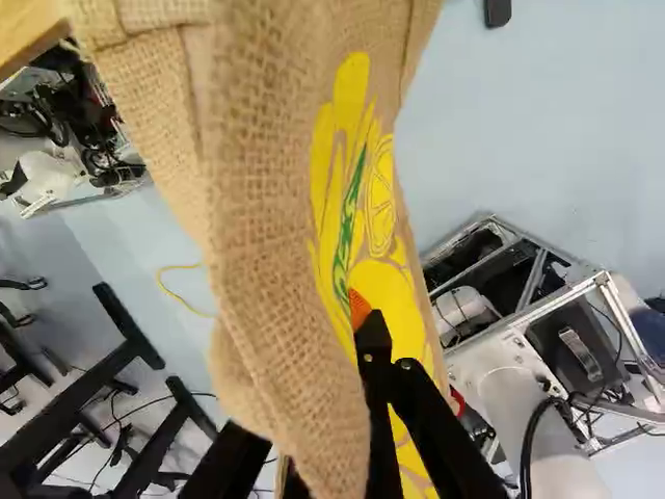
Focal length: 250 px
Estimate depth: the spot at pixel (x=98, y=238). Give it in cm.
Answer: I'd say 120.2 centimetres.
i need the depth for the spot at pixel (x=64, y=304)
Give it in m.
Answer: 1.387 metres from the camera.
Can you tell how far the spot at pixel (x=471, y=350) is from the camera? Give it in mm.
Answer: The depth is 534 millimetres.
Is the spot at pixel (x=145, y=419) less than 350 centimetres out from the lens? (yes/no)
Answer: Yes
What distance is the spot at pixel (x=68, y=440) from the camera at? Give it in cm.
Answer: About 185.1 centimetres from the camera.
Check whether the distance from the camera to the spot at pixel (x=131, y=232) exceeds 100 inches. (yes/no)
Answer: No
